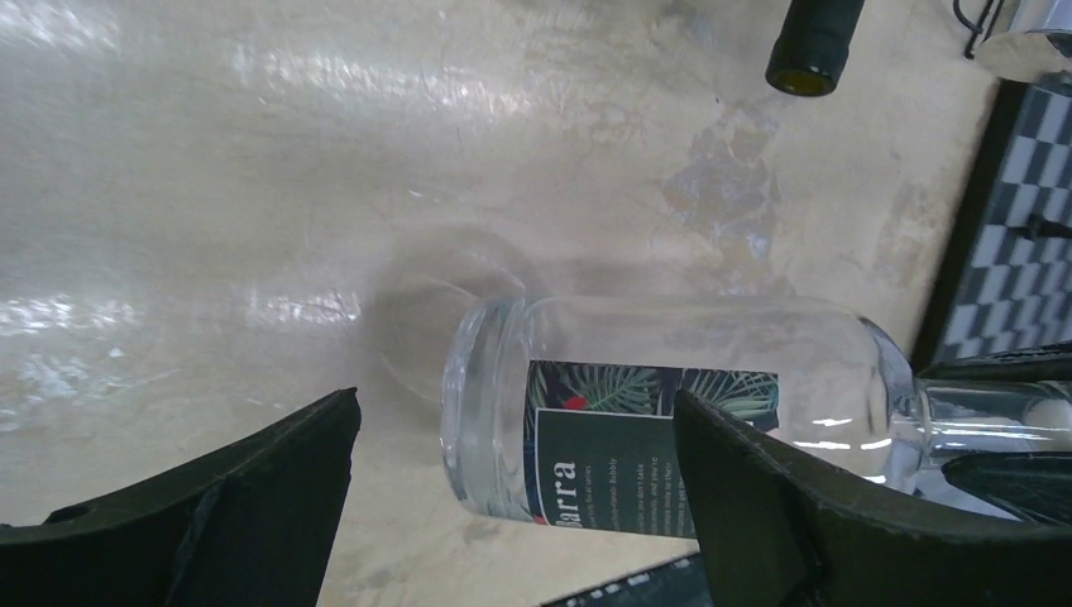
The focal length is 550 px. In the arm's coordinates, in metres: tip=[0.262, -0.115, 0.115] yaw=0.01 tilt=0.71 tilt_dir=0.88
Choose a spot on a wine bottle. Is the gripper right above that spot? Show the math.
Wine bottle: at (570, 367)
Where the gripper would land: (403, 295)
Error right in the picture: about 0.031 m
Error up in the picture: about -0.006 m
Picture right, in the arm's axes = (cos(yaw), sin(yaw)) = (cos(0.01), sin(0.01)) = (1.000, 0.010)
Picture up, in the arm's axes = (-sin(yaw), cos(yaw)) = (-0.010, 1.000)
Move = error right * picture right + error up * picture up = 0.031 * (1.000, 0.010) + (-0.006) * (-0.010, 1.000) = (0.031, -0.006) m
New position = tip + move = (0.262, -0.115) + (0.031, -0.006) = (0.293, -0.121) m
Length of the move = sqrt(0.031^2 + (-0.006)^2) = 0.032 m
Lined up (within 0.02 m)? 0.032 >= 0.02, so no
